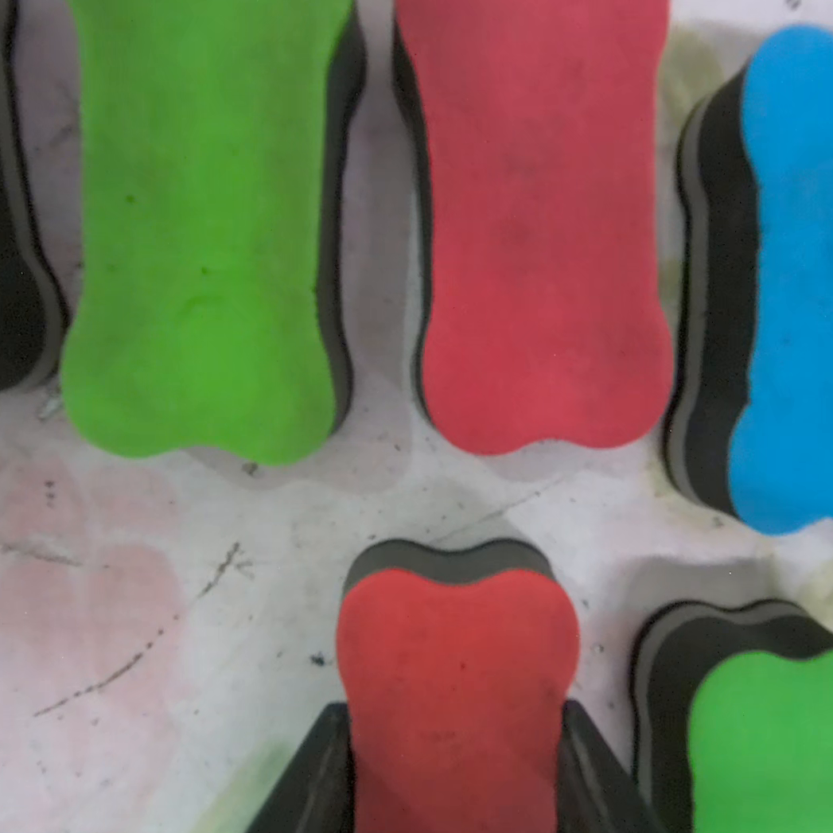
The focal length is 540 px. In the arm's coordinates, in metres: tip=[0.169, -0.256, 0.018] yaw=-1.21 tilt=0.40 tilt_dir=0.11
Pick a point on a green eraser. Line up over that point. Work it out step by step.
Green eraser: pixel (790, 775)
Where the gripper would land: (452, 733)
Offset right in the picture: about 0.057 m
Offset up in the picture: about -0.004 m
Picture right, in the arm's axes = (cos(yaw), sin(yaw)) = (cos(-1.21), sin(-1.21)) = (0.353, -0.936)
Picture up, in the arm's axes = (-sin(yaw), cos(yaw)) = (0.936, 0.353)
Move = offset right * picture right + offset up * picture up = 0.057 * (0.353, -0.936) + (-0.004) * (0.936, 0.353) = (0.016, -0.055) m
Goal = tip + move = (0.169, -0.256) + (0.016, -0.055) = (0.185, -0.311) m
Length of the move = sqrt(0.016^2 + (-0.055)^2) = 0.057 m
Lined up already (within 0.02 m)? 0.057 >= 0.02, so no
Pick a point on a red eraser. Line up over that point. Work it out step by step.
Red eraser: pixel (454, 669)
Where the gripper would land: (452, 733)
Offset right in the picture: about -0.001 m
Offset up in the picture: about 0.017 m
Picture right, in the arm's axes = (cos(yaw), sin(yaw)) = (cos(-1.21), sin(-1.21)) = (0.353, -0.936)
Picture up, in the arm's axes = (-sin(yaw), cos(yaw)) = (0.936, 0.353)
Move = offset right * picture right + offset up * picture up = -0.001 * (0.353, -0.936) + 0.017 * (0.936, 0.353) = (0.016, 0.007) m
Goal = tip + move = (0.169, -0.256) + (0.016, 0.007) = (0.185, -0.249) m
Length of the move = sqrt(0.016^2 + 0.007^2) = 0.017 m
Lined up already (within 0.02 m)? 0.017 < 0.02, so yes
